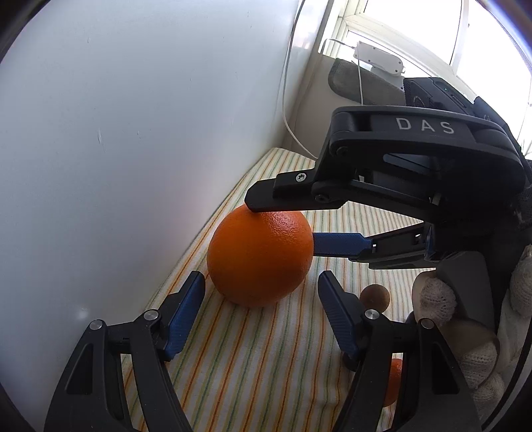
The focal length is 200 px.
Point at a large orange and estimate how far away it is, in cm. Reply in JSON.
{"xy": [259, 255], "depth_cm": 10.1}
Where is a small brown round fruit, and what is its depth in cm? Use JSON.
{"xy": [374, 297], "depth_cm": 13.4}
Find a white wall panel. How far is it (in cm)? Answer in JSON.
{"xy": [116, 149], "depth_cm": 5.1}
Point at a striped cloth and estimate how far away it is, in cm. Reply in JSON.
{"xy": [266, 365], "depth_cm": 10.1}
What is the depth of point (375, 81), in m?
0.295
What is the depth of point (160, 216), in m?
0.097
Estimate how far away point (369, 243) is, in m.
0.126
